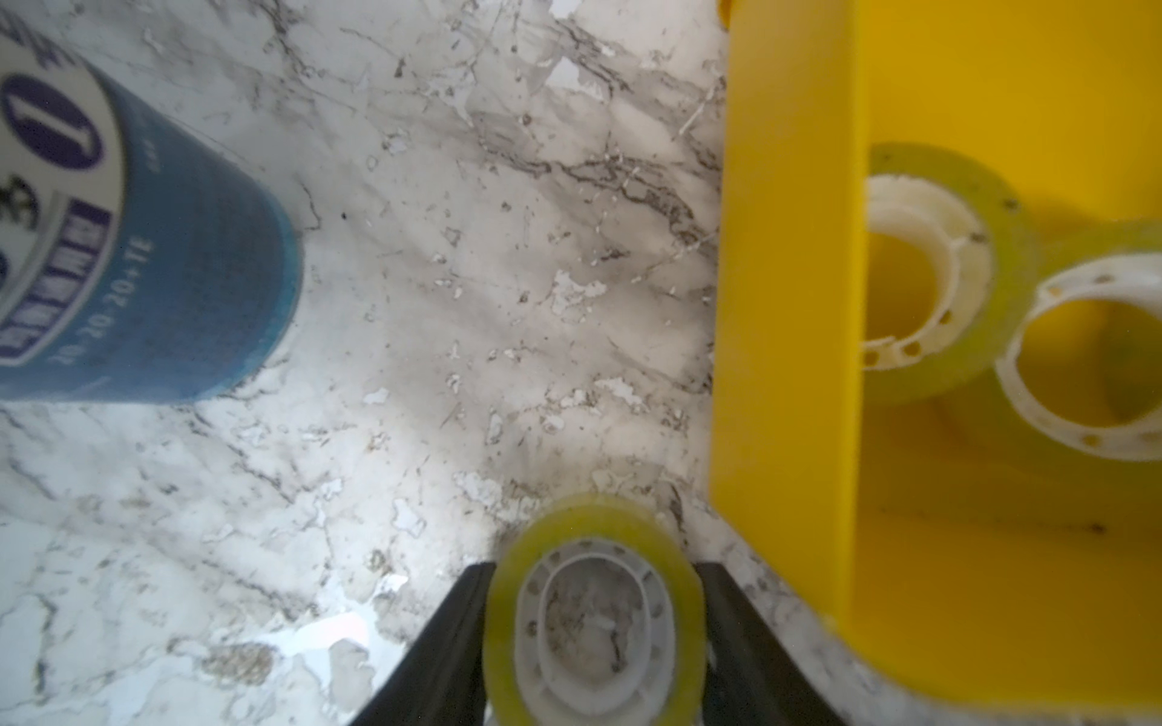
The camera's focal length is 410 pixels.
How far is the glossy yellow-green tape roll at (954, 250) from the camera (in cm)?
7.6
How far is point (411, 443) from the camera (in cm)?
10.4
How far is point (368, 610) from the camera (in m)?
0.100
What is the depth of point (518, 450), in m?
0.103
